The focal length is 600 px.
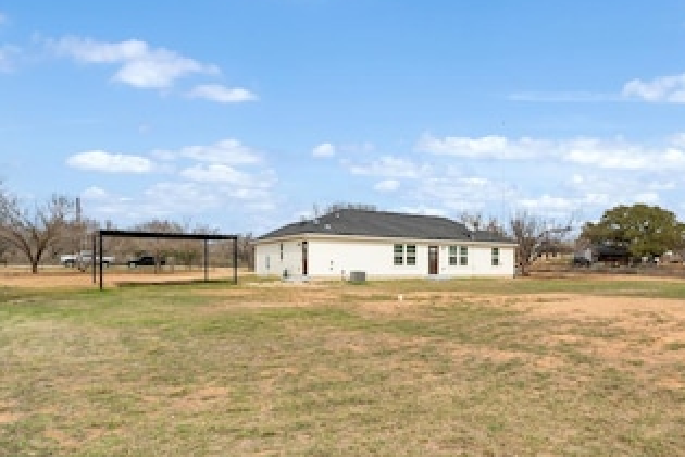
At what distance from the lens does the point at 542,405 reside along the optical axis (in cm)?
562

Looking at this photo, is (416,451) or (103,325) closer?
(416,451)

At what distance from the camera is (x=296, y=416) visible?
5701mm

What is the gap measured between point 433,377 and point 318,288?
1795 cm

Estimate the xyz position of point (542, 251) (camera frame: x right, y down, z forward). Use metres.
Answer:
(17.42, 2.06, 49.17)

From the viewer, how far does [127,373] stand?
316 inches

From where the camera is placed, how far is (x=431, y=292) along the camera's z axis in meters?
22.2

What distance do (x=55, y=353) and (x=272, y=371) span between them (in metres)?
3.70

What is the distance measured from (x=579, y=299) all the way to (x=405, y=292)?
259 inches

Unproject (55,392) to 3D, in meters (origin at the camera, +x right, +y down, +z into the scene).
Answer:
(-2.97, 1.81, 7.14)

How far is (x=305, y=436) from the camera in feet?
16.7

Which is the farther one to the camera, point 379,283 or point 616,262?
point 616,262

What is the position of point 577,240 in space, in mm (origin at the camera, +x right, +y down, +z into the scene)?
(23962, 1293, 57094)

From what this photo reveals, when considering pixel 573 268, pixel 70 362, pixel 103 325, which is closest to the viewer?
pixel 70 362

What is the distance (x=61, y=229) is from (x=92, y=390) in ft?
162

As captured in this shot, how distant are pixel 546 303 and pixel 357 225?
1889cm

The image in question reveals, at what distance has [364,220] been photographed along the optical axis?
118 ft

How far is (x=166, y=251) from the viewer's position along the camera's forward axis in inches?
2402

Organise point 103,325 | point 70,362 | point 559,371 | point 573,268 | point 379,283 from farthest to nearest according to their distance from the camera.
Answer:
point 573,268
point 379,283
point 103,325
point 70,362
point 559,371

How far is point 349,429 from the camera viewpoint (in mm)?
5201

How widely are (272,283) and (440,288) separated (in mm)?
7883

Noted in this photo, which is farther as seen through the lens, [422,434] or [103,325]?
[103,325]

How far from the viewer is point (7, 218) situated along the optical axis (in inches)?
1777
